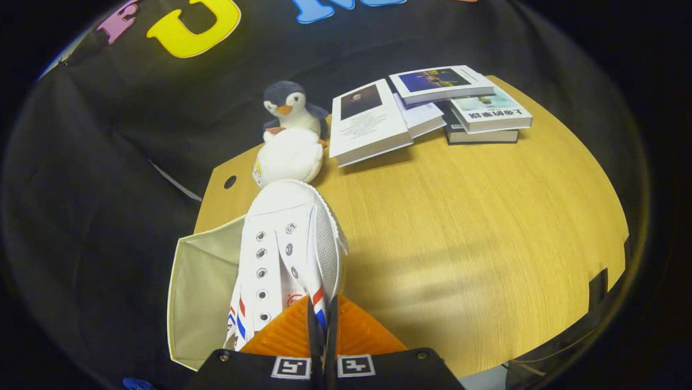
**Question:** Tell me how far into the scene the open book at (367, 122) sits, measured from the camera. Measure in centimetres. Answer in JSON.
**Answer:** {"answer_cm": 45.4}

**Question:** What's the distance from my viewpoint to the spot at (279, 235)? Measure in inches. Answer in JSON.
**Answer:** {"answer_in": 6.1}

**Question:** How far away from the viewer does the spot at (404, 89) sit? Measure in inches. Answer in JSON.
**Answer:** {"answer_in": 18.3}

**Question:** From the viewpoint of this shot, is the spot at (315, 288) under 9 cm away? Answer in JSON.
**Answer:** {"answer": false}

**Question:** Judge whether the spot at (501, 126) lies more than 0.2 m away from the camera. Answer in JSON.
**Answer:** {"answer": true}

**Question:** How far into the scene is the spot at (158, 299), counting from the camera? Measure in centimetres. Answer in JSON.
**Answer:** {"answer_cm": 56.1}

